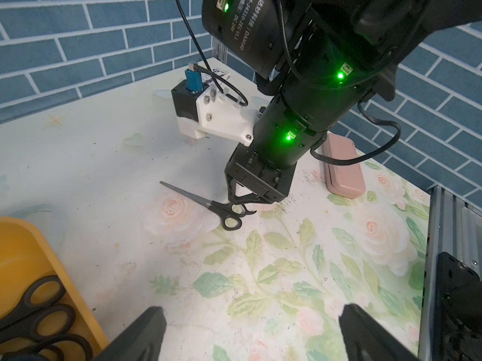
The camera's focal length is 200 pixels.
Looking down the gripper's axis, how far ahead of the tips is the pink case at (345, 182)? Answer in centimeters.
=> ~29.2 centimeters.
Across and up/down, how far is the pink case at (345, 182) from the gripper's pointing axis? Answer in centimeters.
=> Right: 18.0 centimeters, down: 7.4 centimeters.
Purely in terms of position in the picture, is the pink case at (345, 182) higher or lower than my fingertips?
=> Higher.
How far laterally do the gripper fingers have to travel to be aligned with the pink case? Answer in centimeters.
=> Right: 18.0 centimeters.
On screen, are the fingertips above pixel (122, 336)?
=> Yes.
